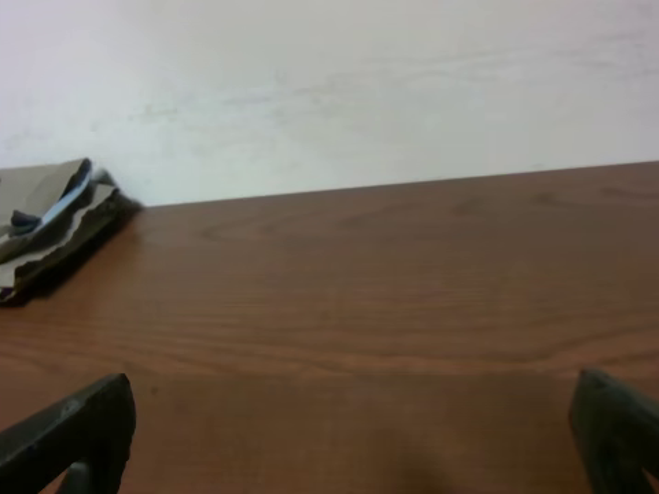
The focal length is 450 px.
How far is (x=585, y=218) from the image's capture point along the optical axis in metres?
0.449

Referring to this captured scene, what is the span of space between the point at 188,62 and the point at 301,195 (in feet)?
0.751

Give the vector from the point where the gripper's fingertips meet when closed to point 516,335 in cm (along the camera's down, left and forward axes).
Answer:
(3.3, -13.8, 23.6)

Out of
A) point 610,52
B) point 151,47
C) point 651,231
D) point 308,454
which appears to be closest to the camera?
point 308,454

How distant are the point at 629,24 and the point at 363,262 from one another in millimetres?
388

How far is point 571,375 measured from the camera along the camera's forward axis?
11.44 inches

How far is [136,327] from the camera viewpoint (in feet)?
1.450

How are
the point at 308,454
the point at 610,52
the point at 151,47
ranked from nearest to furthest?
the point at 308,454, the point at 610,52, the point at 151,47

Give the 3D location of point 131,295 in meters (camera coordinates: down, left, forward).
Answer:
(0.053, 0.215, 0.494)

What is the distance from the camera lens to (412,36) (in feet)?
1.696

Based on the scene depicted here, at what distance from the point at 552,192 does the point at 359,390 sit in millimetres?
348

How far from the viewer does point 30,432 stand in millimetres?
70

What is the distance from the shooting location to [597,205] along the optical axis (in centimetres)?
46.7

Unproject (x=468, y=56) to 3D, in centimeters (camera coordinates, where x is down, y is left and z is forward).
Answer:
(-22.4, -16.4, 51.5)

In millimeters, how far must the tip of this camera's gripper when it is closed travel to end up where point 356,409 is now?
223

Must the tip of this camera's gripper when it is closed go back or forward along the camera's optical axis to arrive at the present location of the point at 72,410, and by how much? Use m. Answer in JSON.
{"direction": "back", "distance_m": 0.017}

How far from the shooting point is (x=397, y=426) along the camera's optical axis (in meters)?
0.287

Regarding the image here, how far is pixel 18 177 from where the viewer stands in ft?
2.100

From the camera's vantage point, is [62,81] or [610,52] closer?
[610,52]

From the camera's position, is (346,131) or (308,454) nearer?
(308,454)

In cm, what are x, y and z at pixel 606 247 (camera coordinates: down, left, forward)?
(0.1, -25.7, 40.1)

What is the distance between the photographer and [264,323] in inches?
15.98

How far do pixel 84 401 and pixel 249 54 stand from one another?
0.563m

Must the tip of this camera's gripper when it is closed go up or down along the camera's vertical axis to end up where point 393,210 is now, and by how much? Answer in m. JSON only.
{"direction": "up", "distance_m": 0.079}

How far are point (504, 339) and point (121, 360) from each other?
12.82 inches

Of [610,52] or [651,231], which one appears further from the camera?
[610,52]

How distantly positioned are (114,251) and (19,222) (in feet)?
0.367
